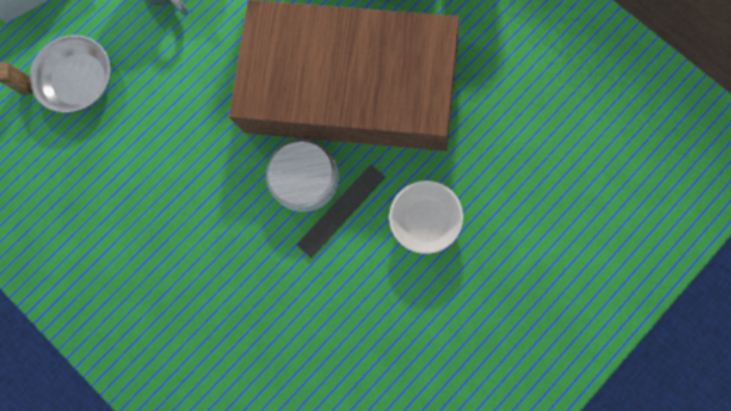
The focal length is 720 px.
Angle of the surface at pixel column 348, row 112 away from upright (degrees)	90
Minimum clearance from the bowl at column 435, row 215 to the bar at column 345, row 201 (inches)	1.6
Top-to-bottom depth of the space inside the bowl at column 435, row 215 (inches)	1.2
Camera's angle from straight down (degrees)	13
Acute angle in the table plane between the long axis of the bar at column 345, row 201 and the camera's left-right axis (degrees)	47
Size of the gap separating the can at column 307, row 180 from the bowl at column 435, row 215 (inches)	3.0
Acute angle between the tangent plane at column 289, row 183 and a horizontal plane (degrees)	0
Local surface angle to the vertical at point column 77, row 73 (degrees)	90
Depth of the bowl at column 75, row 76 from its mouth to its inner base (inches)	0.8
